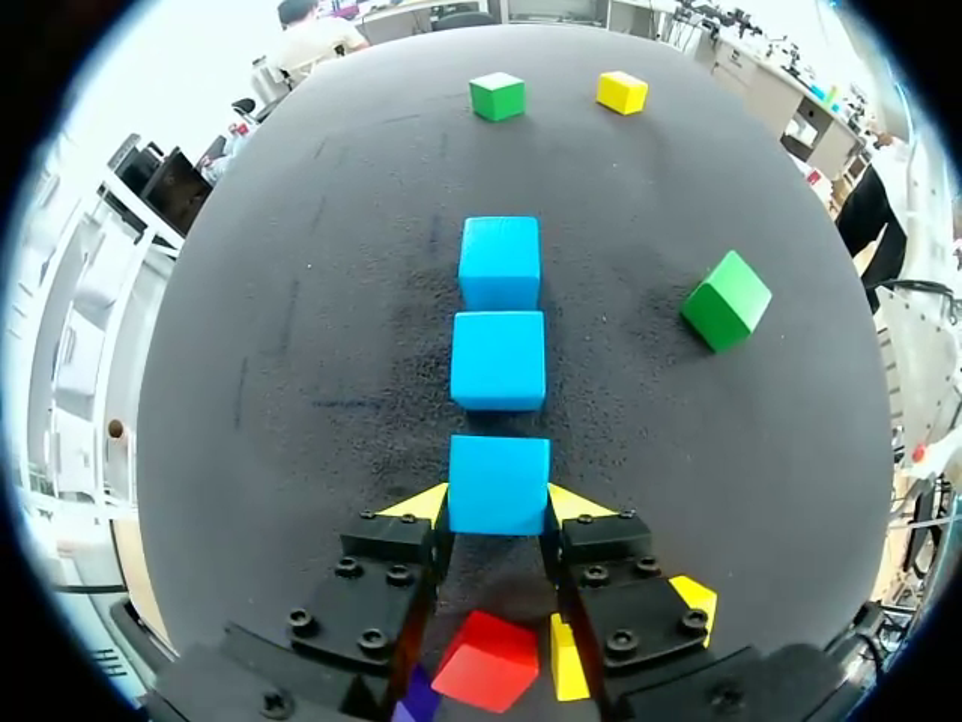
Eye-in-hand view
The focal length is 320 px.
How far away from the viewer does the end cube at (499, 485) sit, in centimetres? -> Roughly 8.8 cm from the viewpoint.
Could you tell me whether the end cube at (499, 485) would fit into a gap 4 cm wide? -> Yes.
